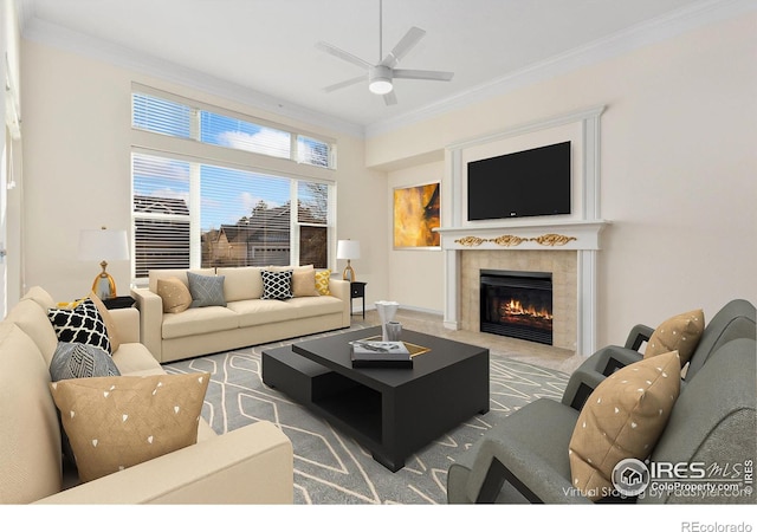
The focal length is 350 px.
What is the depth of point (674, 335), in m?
1.622
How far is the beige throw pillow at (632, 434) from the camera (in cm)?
90.4
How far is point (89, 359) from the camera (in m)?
1.152
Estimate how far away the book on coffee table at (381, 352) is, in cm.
200.4
